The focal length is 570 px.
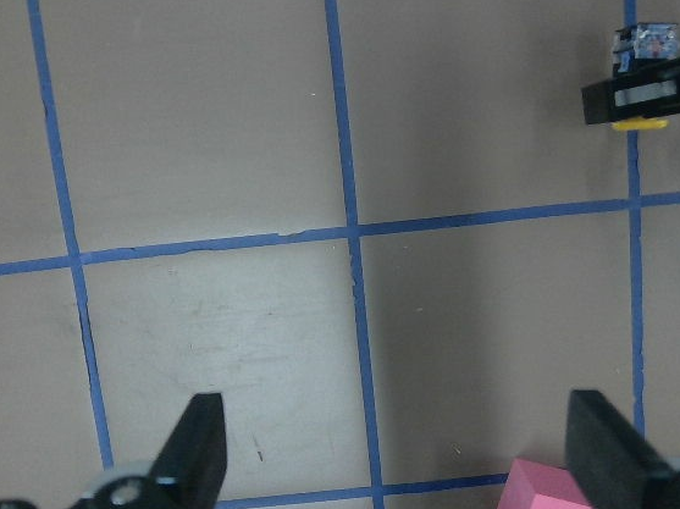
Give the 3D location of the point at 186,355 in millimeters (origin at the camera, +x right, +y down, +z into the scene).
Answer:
(-135, 89, 503)

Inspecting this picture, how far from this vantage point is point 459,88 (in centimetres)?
47.0

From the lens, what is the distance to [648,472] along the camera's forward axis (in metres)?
0.105

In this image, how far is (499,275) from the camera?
48.9 cm

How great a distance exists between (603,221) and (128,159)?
40.4 centimetres

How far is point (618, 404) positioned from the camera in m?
0.502

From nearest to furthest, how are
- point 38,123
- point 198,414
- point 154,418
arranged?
point 198,414 → point 38,123 → point 154,418

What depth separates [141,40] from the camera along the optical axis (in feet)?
1.540

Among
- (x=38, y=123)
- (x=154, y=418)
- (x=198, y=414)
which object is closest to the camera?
(x=198, y=414)

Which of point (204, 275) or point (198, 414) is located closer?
point (198, 414)

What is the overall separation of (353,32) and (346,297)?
21.9 cm

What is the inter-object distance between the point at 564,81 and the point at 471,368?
0.255 metres

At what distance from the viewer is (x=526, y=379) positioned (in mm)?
500

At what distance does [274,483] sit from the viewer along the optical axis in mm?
517

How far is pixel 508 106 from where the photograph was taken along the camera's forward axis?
1.545 ft

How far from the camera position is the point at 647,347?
19.48 inches

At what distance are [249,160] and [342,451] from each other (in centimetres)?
26.9

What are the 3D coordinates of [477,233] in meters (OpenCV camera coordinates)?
(0.118, -0.018, 0.485)

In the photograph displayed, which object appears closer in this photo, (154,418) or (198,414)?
(198,414)

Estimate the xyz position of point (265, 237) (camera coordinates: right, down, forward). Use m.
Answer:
(-0.063, -0.014, 0.489)

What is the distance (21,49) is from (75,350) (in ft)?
0.836

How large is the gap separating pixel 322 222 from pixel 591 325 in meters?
0.251
